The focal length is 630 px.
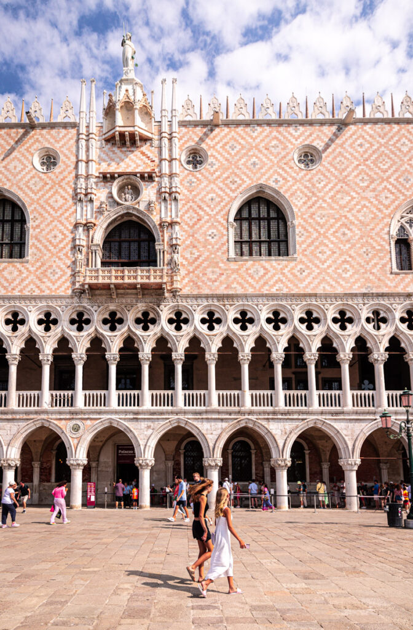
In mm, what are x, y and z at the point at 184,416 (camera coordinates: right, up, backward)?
(-899, -4078, -25375)

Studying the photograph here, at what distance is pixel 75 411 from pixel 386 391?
12.6 metres

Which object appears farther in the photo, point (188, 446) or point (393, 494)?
point (188, 446)

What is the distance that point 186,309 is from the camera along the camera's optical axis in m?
26.2

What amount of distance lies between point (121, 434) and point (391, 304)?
1299 centimetres

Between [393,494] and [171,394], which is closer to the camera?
[393,494]

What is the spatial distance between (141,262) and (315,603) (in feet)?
68.1

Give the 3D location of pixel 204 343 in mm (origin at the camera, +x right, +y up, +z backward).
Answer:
(-89, -1177, -26078)

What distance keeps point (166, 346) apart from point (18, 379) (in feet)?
22.6

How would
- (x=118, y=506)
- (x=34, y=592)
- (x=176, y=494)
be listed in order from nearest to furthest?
(x=34, y=592) → (x=176, y=494) → (x=118, y=506)

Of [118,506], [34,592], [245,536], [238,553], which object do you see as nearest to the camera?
[34,592]

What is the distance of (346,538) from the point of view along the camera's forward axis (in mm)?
14898

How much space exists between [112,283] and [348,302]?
31.8 ft

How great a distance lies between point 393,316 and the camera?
26.0 m

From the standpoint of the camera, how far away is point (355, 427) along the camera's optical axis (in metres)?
25.3

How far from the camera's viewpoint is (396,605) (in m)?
8.13

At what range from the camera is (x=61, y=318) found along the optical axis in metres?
26.1

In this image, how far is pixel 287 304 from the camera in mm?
26172

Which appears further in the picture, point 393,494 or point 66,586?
point 393,494

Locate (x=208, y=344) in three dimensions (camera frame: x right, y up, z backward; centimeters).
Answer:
(6, -122, -2600)

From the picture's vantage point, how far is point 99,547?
1334 cm

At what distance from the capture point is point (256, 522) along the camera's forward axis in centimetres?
1948

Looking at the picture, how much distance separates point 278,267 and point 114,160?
8.61 meters
